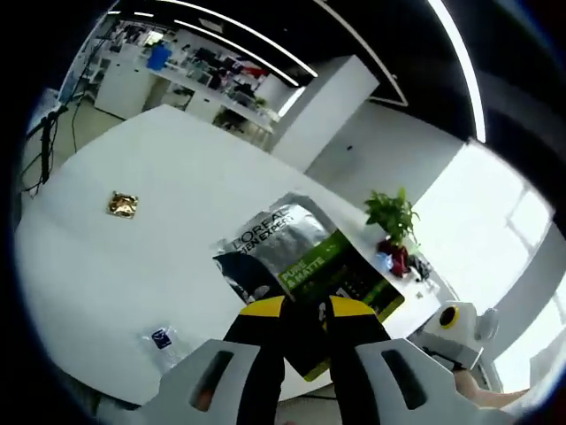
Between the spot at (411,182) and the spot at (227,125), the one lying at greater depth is the spot at (227,125).
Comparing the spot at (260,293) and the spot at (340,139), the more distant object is the spot at (340,139).
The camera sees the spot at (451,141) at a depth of one hundred eighty-eight centimetres.
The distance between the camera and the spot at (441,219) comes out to one hundred eighty-six centimetres.
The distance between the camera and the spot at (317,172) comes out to three hundred fifty-seven centimetres.
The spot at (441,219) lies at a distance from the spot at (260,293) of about two hundred forty-eight centimetres.
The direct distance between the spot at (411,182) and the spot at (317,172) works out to one hundred eighty-five centimetres.
